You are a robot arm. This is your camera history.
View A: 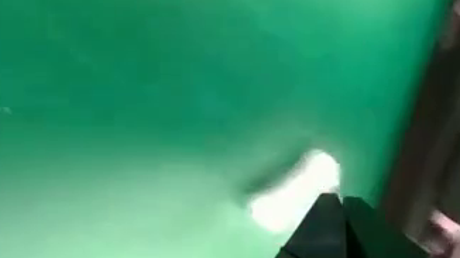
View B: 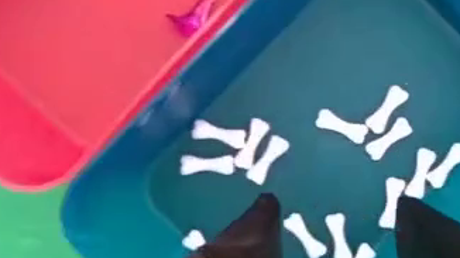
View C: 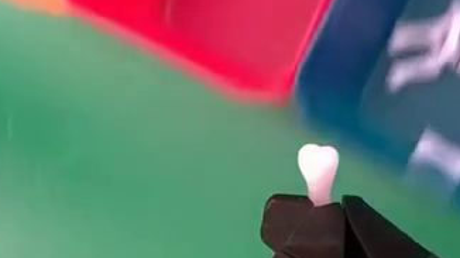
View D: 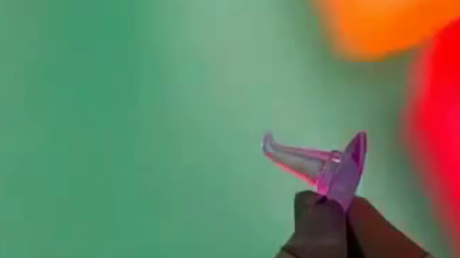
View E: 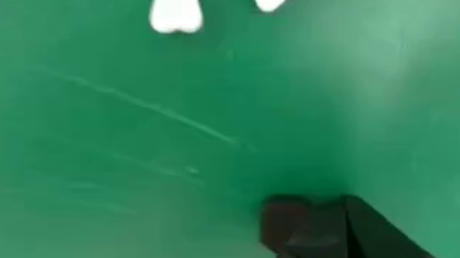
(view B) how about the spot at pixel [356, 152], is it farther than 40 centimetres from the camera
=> no
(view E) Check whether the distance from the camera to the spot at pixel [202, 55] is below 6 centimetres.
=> no
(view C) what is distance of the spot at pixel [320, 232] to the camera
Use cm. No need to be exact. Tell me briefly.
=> Somewhere near 8 centimetres.
